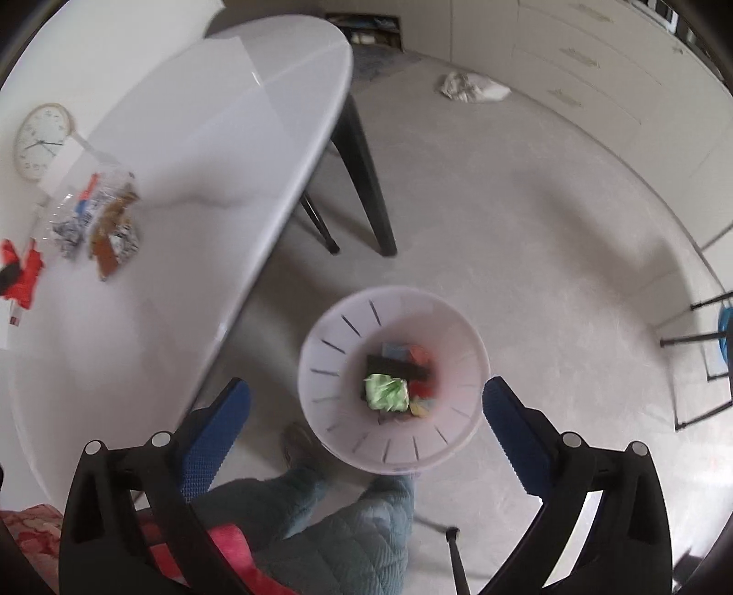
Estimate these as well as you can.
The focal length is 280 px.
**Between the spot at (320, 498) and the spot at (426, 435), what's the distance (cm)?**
Approximately 54.0 cm

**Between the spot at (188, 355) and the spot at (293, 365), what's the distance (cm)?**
Approximately 78.2 cm

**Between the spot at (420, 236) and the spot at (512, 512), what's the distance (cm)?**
Approximately 105.1 cm

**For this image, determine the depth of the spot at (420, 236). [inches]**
Approximately 38.7 in

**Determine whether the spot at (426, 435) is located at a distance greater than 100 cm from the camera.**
No

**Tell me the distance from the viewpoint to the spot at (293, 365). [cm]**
Approximately 90.8 cm

